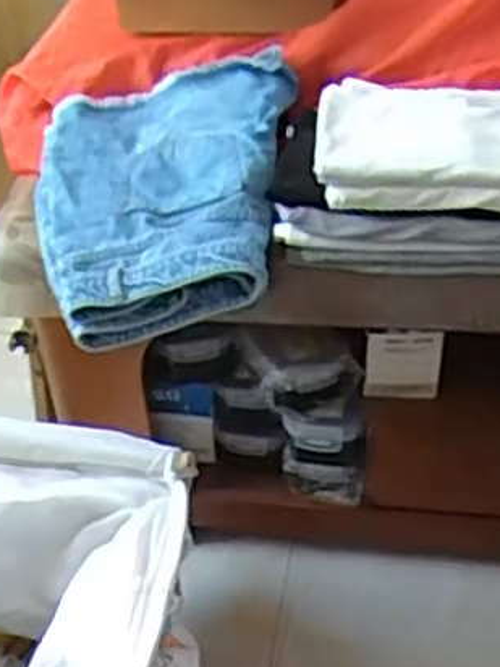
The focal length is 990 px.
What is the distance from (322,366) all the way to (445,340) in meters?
0.130

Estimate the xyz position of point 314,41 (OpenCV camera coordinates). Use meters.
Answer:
(0.067, -0.305, 1.125)

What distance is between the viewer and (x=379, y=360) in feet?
3.609

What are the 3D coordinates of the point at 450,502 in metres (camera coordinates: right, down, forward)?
(0.237, 0.200, 1.170)

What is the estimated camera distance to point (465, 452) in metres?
1.126

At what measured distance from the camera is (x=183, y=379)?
3.936ft

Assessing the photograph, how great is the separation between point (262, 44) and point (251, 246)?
1.008 feet

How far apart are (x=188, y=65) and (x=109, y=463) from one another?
472 millimetres

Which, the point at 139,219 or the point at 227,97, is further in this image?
the point at 227,97

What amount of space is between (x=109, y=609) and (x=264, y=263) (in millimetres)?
351

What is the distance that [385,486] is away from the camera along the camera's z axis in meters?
1.173

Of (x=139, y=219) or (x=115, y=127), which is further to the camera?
(x=115, y=127)

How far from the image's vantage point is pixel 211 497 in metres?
1.230

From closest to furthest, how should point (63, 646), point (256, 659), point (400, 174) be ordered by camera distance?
point (63, 646) → point (400, 174) → point (256, 659)

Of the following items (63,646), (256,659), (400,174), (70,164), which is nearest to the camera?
(63,646)

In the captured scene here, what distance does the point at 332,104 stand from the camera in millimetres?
1001

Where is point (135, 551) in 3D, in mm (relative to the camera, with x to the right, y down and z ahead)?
(-93, 175, 786)

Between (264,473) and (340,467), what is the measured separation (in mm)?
107

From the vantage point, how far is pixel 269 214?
95.6 cm

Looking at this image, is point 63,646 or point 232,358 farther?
point 232,358

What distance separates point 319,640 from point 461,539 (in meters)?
0.212

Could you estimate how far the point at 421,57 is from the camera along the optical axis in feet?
3.725

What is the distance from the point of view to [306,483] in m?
1.207
